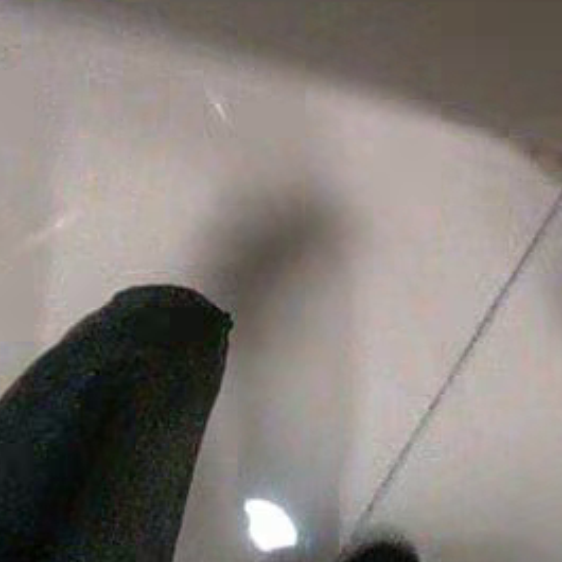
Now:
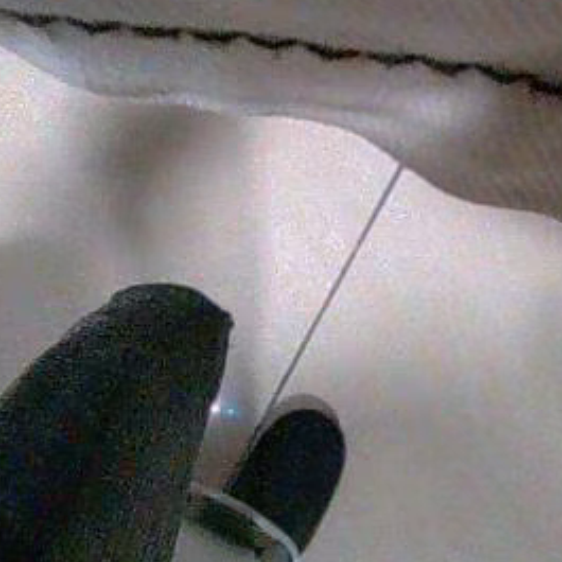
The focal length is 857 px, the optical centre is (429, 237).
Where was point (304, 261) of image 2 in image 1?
[395, 393]
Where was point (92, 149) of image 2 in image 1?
[211, 276]
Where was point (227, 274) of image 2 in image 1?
[323, 400]
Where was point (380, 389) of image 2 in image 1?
[461, 523]
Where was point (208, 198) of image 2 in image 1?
[312, 327]
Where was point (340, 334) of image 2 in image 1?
[425, 465]
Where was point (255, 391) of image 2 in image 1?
[341, 516]
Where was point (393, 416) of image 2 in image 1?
[472, 552]
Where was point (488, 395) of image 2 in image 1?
out of view
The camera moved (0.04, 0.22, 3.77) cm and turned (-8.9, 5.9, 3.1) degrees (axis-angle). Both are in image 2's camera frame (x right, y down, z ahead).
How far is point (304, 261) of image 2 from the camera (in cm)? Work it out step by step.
In image 1: (395, 393)
Lens distortion: small
With the camera's turn undone = (395, 393) rotated by (8.9, -5.9, -3.1) degrees = (312, 263)
Shift in x = 312 − 304 = 8 px, too small to triangulate
Depth ≈ 62.8 cm
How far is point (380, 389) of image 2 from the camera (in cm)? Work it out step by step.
In image 1: (461, 523)
Lens distortion: small
With the camera's turn undone = (461, 523) rotated by (8.9, -5.9, -3.1) degrees = (384, 382)
Shift in y = 382 − 389 = -7 px, too small to triangulate
Depth ≈ 62.1 cm
